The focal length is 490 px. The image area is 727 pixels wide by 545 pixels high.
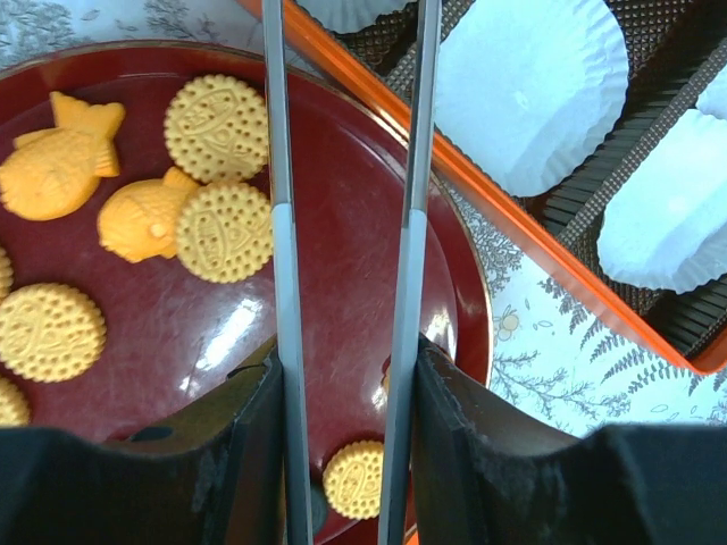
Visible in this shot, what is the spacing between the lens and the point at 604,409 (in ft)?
1.03

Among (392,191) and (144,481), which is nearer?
(144,481)

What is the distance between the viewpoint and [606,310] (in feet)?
0.82

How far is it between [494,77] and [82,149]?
0.19 metres

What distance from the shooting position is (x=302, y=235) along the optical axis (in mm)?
246

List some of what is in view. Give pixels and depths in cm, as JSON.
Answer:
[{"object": "dark red plate", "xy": [350, 226], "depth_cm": 24.9}, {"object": "cookies", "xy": [219, 128], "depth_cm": 21.5}]

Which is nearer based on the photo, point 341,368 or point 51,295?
point 51,295

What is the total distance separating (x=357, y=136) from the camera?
23.7cm

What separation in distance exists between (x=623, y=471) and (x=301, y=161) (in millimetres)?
218

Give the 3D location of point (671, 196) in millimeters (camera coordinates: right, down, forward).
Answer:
(169, -41, 271)

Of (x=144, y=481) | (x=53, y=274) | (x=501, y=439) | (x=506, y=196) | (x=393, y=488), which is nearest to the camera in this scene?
(x=144, y=481)

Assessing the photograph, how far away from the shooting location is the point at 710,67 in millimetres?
217

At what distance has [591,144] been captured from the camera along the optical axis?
0.24 m

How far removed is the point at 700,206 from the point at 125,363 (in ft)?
1.05

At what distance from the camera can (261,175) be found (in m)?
0.23

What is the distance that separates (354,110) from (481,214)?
0.289 ft

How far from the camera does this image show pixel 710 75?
0.715 feet

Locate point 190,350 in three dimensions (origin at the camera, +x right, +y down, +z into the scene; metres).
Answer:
(-0.089, 0.040, 0.250)
